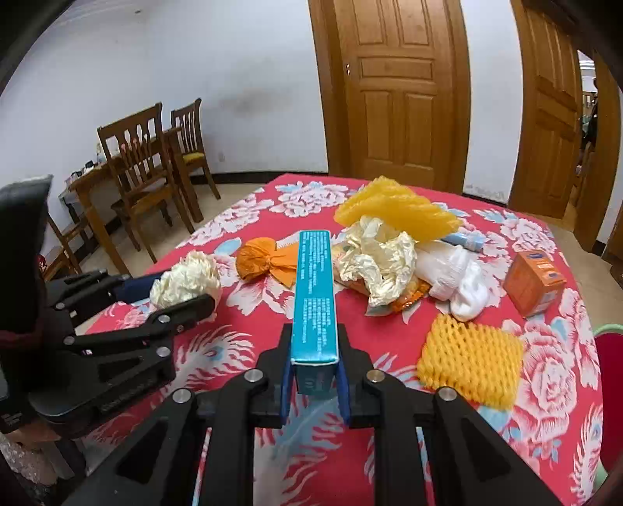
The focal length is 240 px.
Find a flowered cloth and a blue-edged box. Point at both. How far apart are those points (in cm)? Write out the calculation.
Flowered cloth: at (312, 461), depth ≈ 10.7 cm
Blue-edged box: at (314, 357), depth ≈ 8.9 cm
Offset in the image plane ≈ 7.7 cm
Depth offset = 10.7 - 8.9 = 1.8 cm
Distance = sqrt(offset in the image plane^2 + depth offset^2) = sqrt(7.7^2 + 1.8^2) = 7.9 cm
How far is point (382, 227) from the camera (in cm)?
15.7
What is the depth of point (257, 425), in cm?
6.6
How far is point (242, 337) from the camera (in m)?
0.182
